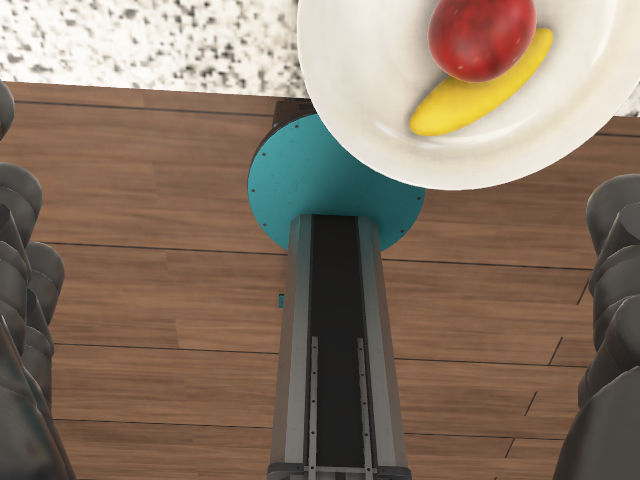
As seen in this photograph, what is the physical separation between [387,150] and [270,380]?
6.000ft

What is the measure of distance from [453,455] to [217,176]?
5.590 ft

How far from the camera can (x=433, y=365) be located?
210.5 cm

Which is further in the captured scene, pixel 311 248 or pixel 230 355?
pixel 230 355

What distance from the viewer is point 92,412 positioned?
2304mm

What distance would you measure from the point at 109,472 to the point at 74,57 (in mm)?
2587

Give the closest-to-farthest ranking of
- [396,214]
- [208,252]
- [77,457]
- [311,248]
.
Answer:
[311,248] → [396,214] → [208,252] → [77,457]

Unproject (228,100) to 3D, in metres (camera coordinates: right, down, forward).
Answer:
(-0.243, -0.370, 1.463)

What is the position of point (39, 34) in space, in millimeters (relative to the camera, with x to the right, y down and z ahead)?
(-228, -167, 448)

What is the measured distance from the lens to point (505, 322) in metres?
1.961

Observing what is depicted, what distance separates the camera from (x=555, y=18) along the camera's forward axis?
429mm

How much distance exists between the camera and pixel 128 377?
7.098ft

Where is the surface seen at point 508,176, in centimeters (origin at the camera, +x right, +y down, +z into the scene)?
(15.9, -5.4, 46.4)

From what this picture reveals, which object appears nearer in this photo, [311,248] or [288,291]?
[288,291]

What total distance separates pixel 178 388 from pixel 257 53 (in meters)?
1.969

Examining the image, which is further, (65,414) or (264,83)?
(65,414)

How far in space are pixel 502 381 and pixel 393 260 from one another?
30.52 inches

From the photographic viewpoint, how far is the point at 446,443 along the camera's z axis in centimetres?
242.1

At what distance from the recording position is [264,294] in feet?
6.194

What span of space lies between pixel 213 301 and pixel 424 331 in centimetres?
76.1

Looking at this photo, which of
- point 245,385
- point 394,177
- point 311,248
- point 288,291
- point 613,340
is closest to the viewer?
point 613,340

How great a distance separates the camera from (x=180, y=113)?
4.876ft

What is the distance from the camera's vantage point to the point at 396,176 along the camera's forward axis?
0.463m
